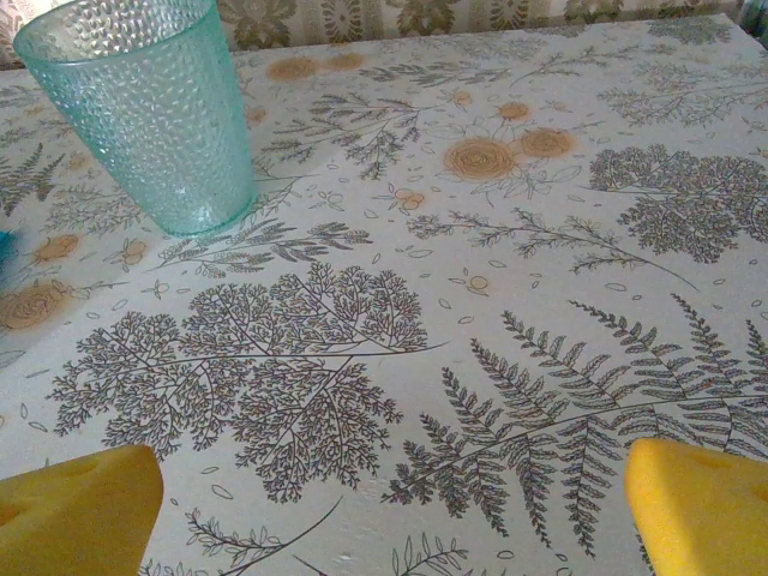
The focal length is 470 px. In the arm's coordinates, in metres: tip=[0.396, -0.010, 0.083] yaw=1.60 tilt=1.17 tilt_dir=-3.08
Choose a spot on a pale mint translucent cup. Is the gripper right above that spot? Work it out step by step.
Pale mint translucent cup: at (150, 109)
Going straight down, the gripper lands at: (409, 551)
Error right in the image ≈ -0.090 m
Error up in the image ≈ 0.137 m
Image right, in the arm's axes = (cos(yaw), sin(yaw)) = (cos(1.60), sin(1.60)) = (-0.029, 1.000)
Image up, in the arm's axes = (-sin(yaw), cos(yaw)) = (-1.000, -0.029)
Move = error right × image right + error up × image up = -0.090 × (-0.029, 1.000) + 0.137 × (-1.000, -0.029) = (-0.134, -0.094) m
Target = tip + move = (0.396, -0.010) + (-0.134, -0.094) = (0.262, -0.104) m
Length of the move = √((-0.134)² + (-0.094)²) = 0.164 m
Lined up (within 0.02 m)? 0.164 ≥ 0.02, so no
